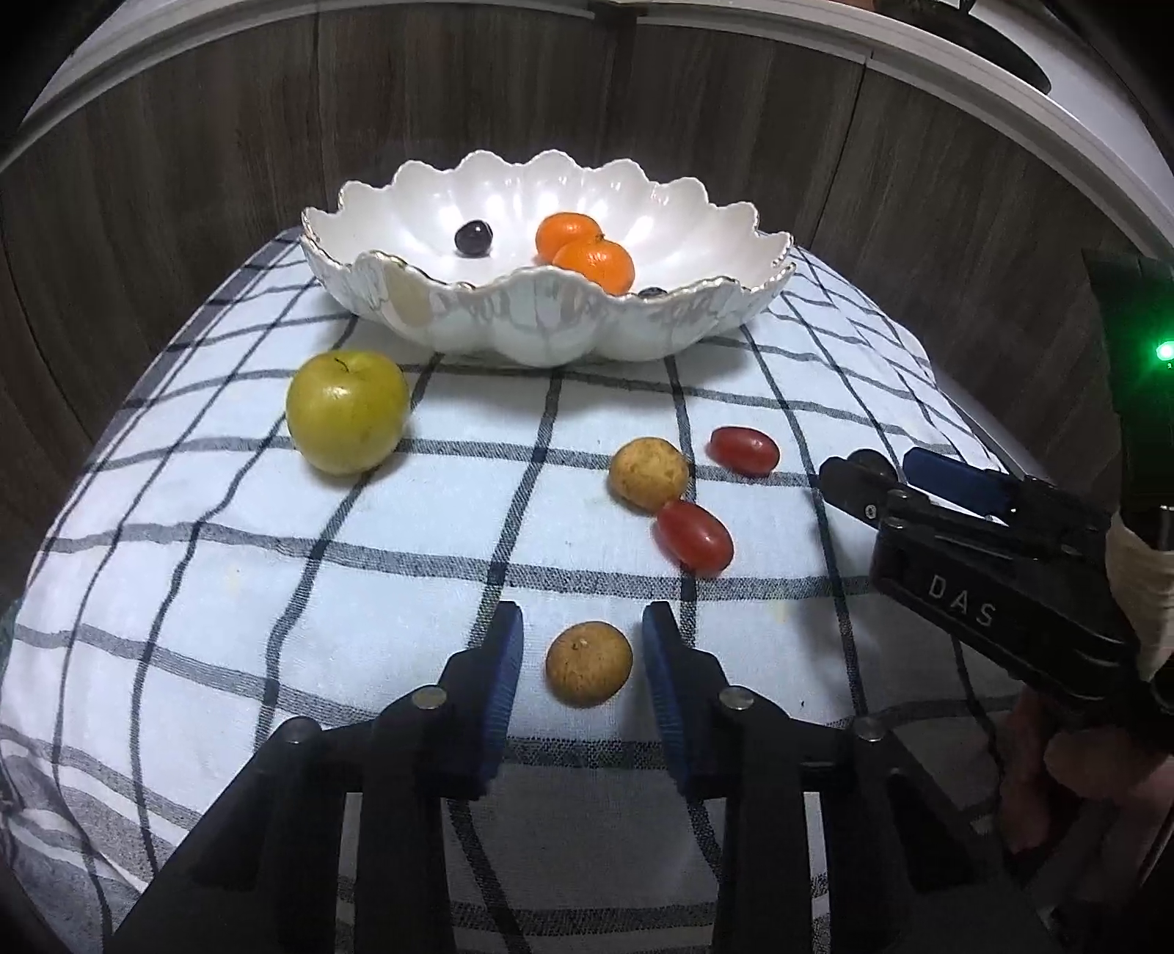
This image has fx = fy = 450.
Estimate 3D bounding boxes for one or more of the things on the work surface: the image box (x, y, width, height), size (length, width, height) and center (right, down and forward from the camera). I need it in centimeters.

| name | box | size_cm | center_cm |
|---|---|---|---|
| small brown potato | [545, 621, 87, 86] | [2.1, 2.0, 1.8] | [0.0, 5.1, 11.2] |
| small brown potato | [608, 437, 80, 77] | [2.6, 2.0, 2.1] | [2.1, 0.1, 15.8] |

